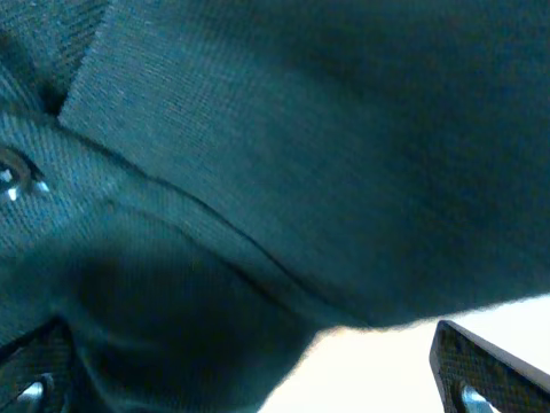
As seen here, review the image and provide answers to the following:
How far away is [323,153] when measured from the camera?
0.09 metres

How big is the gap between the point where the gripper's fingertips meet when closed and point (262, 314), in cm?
1.7

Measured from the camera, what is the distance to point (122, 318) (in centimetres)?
10.3

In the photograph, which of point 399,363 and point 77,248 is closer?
point 77,248

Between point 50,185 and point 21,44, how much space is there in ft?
0.12

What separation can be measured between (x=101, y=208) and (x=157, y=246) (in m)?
0.02

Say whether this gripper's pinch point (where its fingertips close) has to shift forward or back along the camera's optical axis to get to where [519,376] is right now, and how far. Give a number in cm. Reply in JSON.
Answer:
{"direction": "back", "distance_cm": 2.7}

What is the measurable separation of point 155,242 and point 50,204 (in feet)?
0.10

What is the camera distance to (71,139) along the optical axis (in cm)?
9.3

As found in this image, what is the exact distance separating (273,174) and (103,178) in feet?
0.15

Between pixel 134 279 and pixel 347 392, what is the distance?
3.90 inches

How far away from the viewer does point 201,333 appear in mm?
107

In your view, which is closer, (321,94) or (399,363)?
(321,94)

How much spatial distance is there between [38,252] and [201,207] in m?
0.05

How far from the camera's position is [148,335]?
0.10 meters

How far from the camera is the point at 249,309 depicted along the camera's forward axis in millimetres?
110

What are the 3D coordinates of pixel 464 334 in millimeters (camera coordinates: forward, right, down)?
(84, 42, 28)

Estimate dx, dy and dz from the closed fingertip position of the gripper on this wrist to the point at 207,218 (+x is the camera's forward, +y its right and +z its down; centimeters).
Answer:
(0.7, -1.2, -3.1)

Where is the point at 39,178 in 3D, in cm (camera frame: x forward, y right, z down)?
(9.3, -6.1, -0.7)

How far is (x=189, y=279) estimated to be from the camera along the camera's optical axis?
0.10 metres

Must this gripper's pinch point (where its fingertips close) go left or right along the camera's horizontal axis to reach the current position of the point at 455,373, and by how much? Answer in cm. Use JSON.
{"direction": "right", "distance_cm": 4.7}

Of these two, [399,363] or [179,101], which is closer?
[179,101]

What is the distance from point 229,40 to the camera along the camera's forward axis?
85mm

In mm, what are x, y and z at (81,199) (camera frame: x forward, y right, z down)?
(97, -52, -2)

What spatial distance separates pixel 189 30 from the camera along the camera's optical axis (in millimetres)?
84
